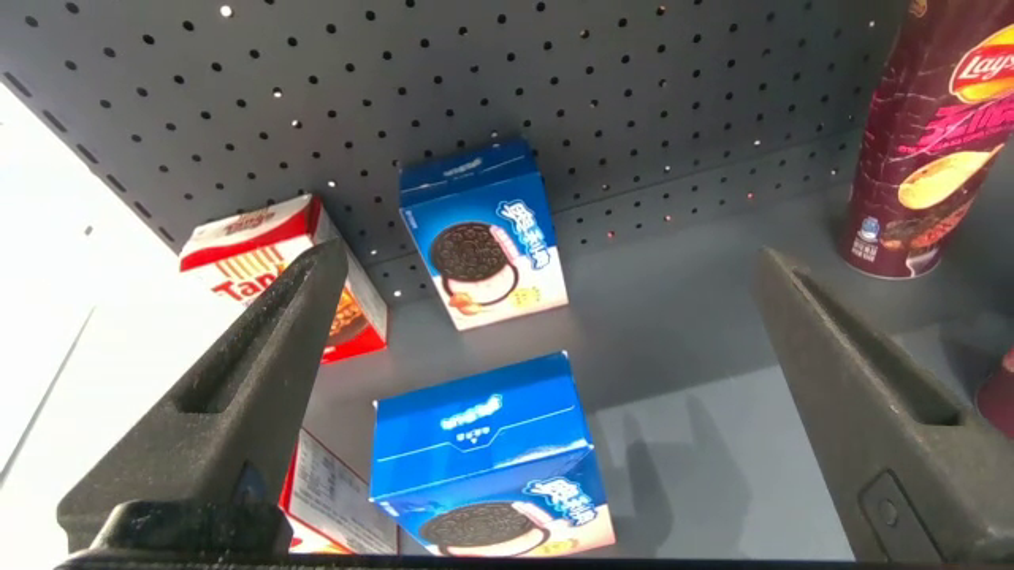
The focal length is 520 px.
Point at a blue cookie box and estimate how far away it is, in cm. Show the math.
Location: (484, 452)
Opposite edges: (374, 504), (593, 445)
Size in the image = √((593 − 374)² + (504 − 445)²) = 227 px
True size ≈ 9.4 cm
Distance from the camera = focal length × true size / size in the image = 520 × 9.4 / 227 = 21.5 cm
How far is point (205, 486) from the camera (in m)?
0.065
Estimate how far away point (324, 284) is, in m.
0.112
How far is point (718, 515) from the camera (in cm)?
30.6
